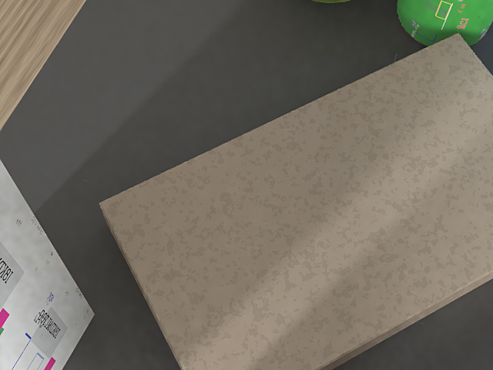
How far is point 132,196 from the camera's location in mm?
359

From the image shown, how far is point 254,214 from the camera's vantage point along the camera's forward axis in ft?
1.168

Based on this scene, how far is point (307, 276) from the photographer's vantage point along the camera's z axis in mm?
344

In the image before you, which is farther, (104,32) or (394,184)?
(104,32)

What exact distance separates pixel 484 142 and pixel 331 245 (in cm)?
9.4

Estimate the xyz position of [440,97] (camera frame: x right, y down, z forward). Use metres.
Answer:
(0.097, -0.044, 0.384)

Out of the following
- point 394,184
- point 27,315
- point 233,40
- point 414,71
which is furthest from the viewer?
point 233,40

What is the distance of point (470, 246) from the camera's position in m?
0.352

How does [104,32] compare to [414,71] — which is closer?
[414,71]

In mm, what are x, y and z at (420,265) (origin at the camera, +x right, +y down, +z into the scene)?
(79, 36, 348)

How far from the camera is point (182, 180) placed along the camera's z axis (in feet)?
1.189

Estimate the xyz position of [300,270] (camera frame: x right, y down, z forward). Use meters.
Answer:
(0.024, 0.039, 0.345)

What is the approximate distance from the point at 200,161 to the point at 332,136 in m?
0.065

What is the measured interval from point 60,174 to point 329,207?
0.139 meters

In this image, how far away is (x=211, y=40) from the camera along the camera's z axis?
1.403 ft

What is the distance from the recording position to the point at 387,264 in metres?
0.347

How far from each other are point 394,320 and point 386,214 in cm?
5.0

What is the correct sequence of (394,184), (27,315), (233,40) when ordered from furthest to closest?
1. (233,40)
2. (394,184)
3. (27,315)

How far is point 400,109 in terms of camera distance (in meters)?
0.381

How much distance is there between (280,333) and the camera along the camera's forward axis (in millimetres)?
333

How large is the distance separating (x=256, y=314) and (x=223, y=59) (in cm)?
15.3

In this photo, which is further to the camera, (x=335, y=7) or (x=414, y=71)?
(x=335, y=7)

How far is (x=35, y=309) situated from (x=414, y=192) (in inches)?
7.12
